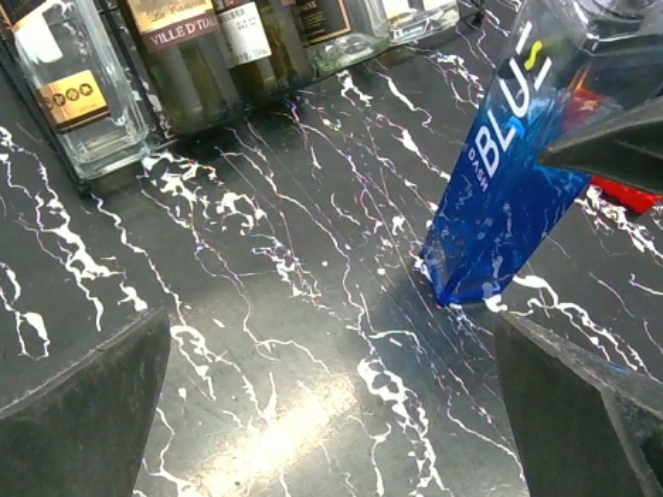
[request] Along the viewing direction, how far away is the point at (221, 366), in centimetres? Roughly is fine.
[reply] 42
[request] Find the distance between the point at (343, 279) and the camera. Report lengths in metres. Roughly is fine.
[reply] 0.47
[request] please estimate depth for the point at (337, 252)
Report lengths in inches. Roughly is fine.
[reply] 19
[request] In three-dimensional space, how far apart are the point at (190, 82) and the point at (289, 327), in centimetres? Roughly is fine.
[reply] 22
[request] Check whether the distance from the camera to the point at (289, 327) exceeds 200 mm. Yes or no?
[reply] Yes
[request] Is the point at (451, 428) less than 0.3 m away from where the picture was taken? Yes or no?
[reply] No
